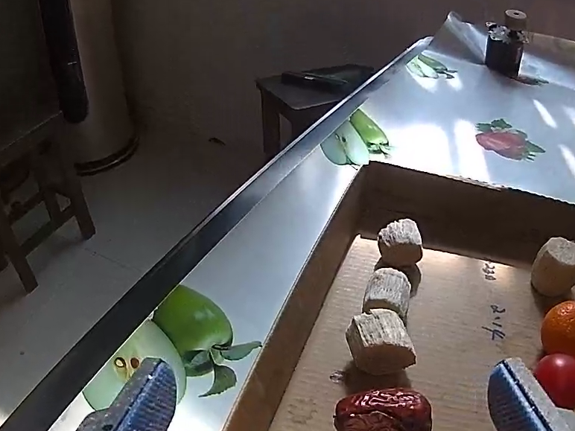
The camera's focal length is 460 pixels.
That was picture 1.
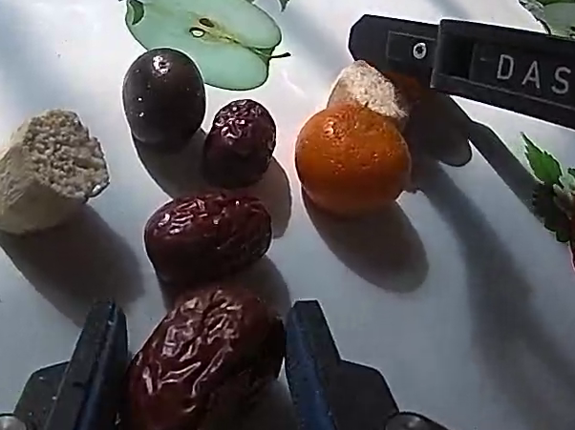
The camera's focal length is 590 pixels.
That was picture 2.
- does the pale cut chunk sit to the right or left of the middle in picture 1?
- Right
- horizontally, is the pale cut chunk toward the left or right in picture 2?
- Left
